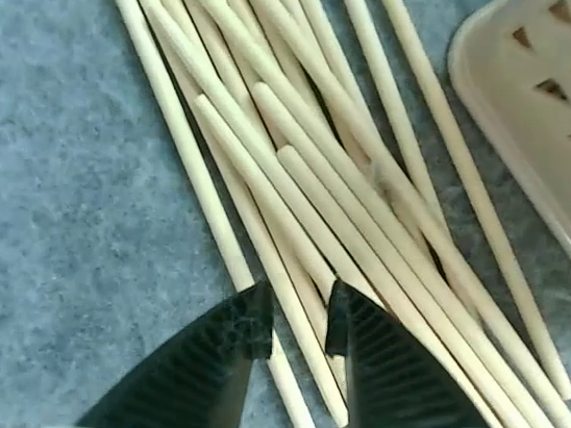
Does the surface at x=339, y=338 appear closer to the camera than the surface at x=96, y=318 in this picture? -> Yes
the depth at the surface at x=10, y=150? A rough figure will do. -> Roughly 14 cm
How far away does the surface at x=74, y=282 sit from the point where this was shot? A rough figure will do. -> Roughly 14 cm
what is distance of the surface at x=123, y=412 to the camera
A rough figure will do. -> Roughly 8 cm
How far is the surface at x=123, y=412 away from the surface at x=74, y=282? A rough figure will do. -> Roughly 7 cm
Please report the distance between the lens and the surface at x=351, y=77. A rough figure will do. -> Roughly 14 cm
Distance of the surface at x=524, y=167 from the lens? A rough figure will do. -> Roughly 14 cm
